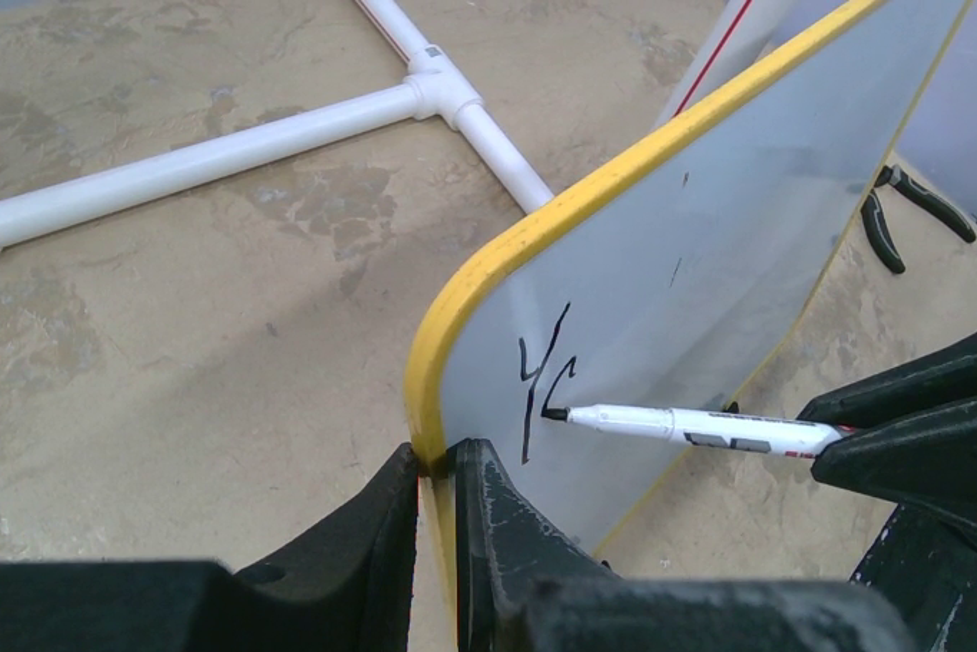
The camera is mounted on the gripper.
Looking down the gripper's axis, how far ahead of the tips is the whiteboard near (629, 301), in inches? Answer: around 1.7 in
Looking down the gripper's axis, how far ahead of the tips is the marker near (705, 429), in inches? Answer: around 0.6 in
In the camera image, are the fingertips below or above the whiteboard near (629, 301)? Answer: below
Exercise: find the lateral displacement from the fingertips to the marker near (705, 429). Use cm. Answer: 7.0 cm right
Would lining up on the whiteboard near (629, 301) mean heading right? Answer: yes
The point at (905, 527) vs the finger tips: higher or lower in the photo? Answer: lower
